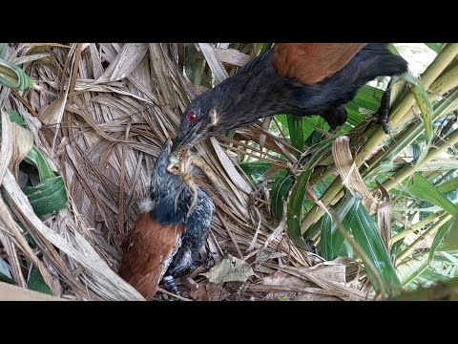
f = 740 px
Please determine how far apart the green leaf seen at (301, 193) and the adult bird seen at (292, 87) are. I need it in cm.
11.8 cm
